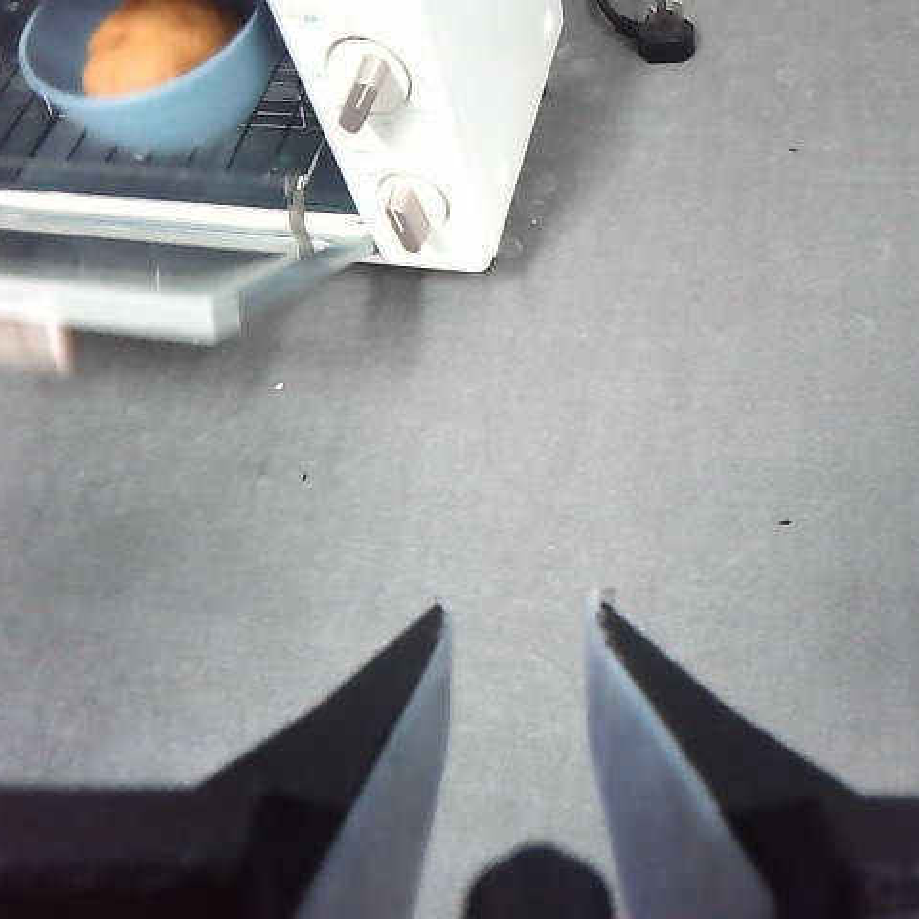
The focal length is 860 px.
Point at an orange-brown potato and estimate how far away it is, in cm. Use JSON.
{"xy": [152, 43], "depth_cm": 40.7}
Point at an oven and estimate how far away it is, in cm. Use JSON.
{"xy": [477, 79], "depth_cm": 40.2}
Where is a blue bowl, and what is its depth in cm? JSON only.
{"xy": [190, 98], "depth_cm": 40.4}
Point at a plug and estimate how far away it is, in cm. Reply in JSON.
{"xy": [651, 29], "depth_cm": 56.7}
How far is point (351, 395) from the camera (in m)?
0.478
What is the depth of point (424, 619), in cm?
12.6
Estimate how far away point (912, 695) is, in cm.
36.9
